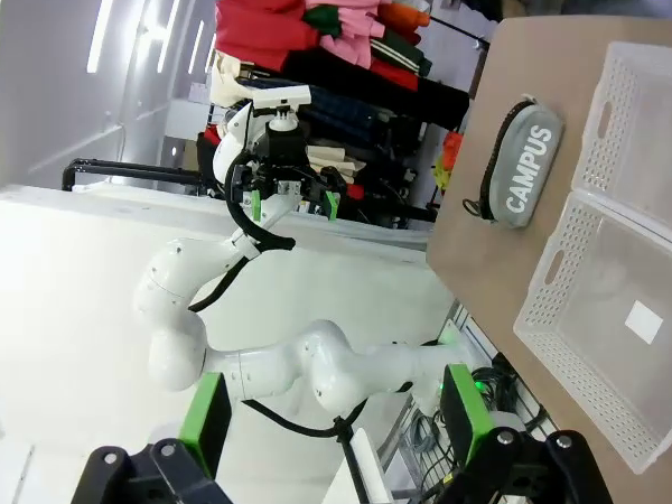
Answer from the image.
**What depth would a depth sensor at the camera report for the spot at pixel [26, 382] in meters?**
1.81

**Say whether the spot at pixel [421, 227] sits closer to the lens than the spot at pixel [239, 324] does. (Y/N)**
N

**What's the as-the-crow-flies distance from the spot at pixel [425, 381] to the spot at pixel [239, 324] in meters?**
1.24

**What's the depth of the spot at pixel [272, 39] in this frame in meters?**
1.48

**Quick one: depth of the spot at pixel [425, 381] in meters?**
0.86

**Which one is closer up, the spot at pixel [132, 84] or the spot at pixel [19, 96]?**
spot at pixel [19, 96]

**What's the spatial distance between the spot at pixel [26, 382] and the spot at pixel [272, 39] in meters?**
2.28

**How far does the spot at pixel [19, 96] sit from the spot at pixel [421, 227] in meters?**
2.56

